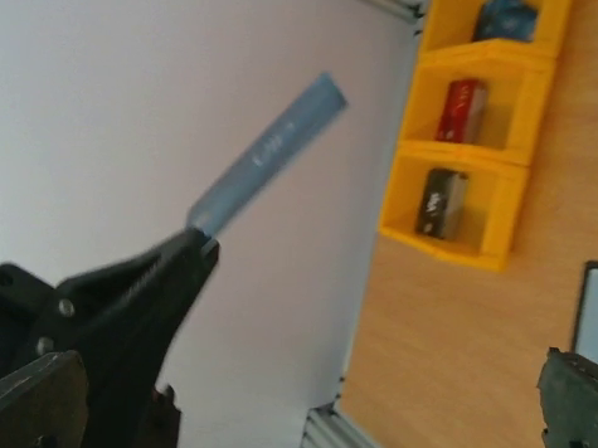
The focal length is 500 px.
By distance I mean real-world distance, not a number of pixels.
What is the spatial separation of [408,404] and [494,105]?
0.416 meters

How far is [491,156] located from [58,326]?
0.480 m

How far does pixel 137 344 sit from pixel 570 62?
0.561 m

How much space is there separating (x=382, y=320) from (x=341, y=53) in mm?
439

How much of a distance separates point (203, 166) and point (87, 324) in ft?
1.959

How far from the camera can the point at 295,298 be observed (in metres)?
0.847

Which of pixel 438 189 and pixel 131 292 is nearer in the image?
pixel 131 292

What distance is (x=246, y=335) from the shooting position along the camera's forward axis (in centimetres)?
82.0

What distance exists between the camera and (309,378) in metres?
0.885

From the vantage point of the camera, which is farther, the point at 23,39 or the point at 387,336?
the point at 387,336

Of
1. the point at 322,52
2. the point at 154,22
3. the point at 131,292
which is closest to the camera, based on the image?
the point at 131,292

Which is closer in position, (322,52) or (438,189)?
(438,189)

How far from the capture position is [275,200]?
0.805 meters

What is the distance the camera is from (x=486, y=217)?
1.998 ft

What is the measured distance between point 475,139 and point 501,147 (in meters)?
0.046

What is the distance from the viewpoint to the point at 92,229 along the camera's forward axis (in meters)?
0.693

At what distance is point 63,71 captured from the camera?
2.120 ft

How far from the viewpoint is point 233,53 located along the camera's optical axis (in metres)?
0.737

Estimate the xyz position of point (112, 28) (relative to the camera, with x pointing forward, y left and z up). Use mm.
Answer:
(662, 253, 266)

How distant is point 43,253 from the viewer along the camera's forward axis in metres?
0.670

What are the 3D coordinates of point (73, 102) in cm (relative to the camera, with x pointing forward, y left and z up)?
(65.7, 30.1, 16.2)

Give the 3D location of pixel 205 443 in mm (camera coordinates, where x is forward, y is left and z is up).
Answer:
(821, 151, -357)

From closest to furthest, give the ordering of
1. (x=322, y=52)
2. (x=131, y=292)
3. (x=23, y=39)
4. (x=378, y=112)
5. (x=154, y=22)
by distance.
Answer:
(x=131, y=292) → (x=23, y=39) → (x=154, y=22) → (x=322, y=52) → (x=378, y=112)
